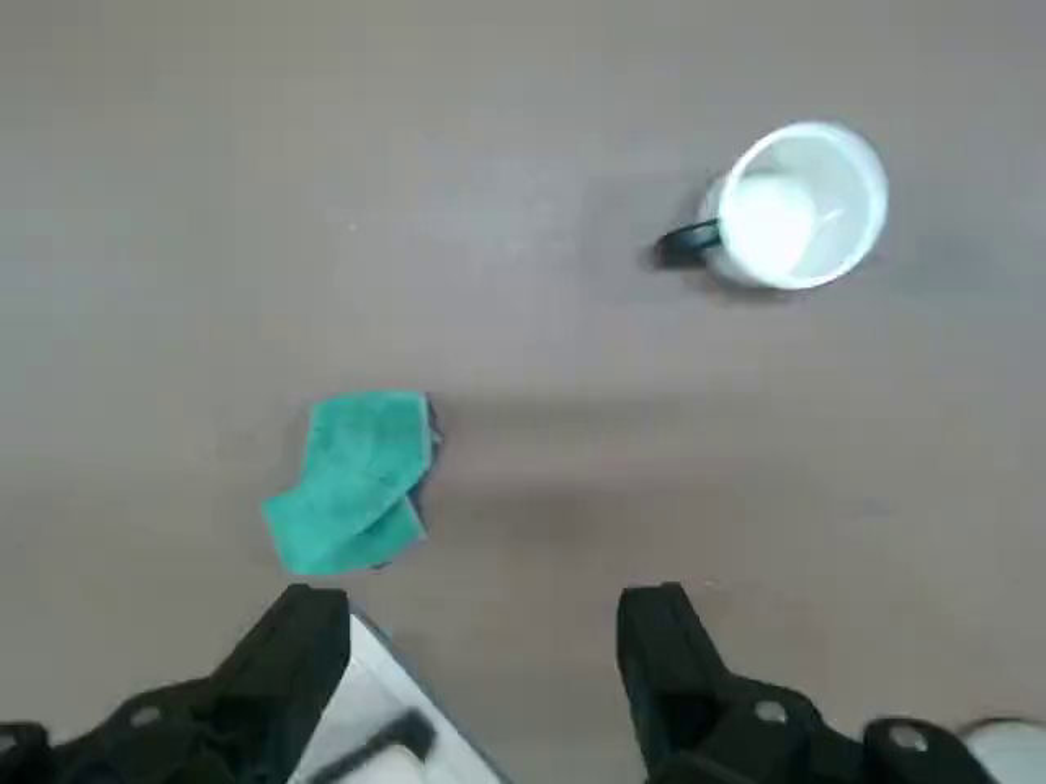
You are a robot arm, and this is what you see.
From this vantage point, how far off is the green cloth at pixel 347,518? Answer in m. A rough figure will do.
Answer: Roughly 0.45 metres
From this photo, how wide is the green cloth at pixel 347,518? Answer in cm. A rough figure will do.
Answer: Roughly 10 centimetres
